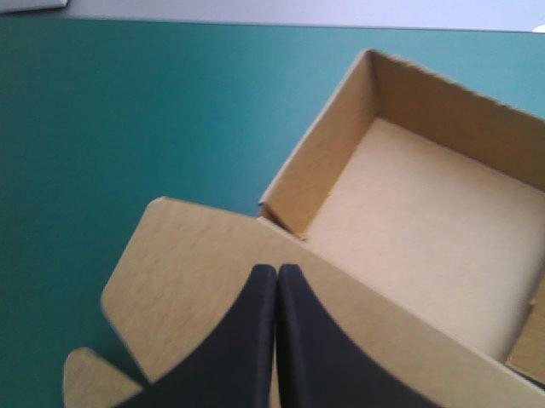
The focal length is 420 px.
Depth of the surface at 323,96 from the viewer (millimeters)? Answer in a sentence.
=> The estimated depth of the surface at 323,96 from the camera is 501 millimeters.
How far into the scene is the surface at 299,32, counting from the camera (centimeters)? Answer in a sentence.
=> From the viewpoint of this photo, the surface at 299,32 is 54.0 centimeters away.
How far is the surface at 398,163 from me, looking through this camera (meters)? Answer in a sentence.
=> The surface at 398,163 has a depth from the camera of 0.449 meters.
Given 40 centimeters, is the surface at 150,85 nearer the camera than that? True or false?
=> false
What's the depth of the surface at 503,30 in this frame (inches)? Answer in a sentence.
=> Seen from the camera, the surface at 503,30 lies at a depth of 19.7 inches.
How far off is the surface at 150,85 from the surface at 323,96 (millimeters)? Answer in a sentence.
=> The real-world distance between the surface at 323,96 and the surface at 150,85 is approximately 224 millimeters.
